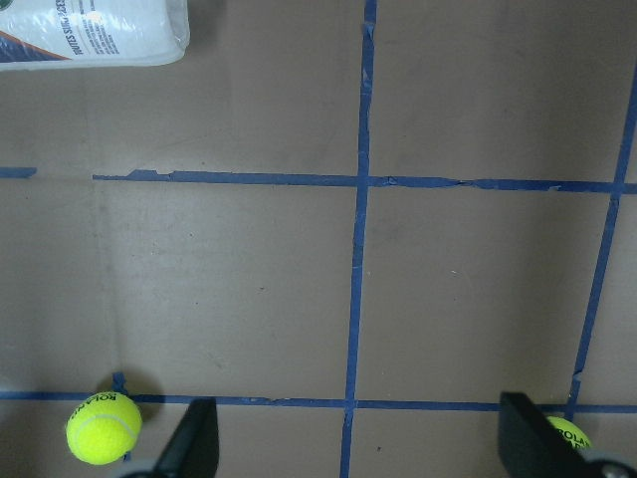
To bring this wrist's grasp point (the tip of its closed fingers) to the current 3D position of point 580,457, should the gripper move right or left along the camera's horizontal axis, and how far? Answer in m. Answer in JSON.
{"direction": "right", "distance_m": 0.052}

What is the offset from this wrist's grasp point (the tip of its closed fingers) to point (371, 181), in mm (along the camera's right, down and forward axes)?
(33, -110, 266)

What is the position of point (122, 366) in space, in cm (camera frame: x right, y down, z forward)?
(-21.0, 13.7, 47.9)

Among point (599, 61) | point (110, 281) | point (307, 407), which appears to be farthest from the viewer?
point (307, 407)

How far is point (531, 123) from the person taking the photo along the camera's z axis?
411mm

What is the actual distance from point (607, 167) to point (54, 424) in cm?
62.2

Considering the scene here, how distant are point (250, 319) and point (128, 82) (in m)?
0.247

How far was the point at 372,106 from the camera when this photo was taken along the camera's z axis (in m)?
0.407

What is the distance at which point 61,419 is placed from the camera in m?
0.497

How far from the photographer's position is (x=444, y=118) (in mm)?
410

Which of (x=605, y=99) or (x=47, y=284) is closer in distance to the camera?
(x=605, y=99)

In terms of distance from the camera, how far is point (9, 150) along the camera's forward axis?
418mm

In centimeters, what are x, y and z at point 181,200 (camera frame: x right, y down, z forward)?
(-13.4, -3.3, 43.1)

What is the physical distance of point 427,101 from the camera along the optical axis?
0.406 metres

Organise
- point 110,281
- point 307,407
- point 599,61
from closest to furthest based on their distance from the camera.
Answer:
point 599,61
point 110,281
point 307,407

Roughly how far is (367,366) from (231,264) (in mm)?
177

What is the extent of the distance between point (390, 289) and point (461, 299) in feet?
0.235

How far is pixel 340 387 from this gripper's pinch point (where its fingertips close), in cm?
34.2

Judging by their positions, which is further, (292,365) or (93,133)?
(292,365)

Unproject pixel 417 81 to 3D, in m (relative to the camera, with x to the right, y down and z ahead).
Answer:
(0.081, -0.135, 0.401)

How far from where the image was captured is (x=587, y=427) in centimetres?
50.0

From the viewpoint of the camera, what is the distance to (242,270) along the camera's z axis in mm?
450

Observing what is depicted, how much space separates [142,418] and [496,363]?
380mm

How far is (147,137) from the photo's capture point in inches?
16.34

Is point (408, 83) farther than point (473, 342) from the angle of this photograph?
No

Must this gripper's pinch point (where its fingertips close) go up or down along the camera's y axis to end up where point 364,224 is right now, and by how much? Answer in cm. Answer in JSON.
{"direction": "up", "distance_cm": 7.1}

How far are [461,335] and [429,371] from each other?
0.052m
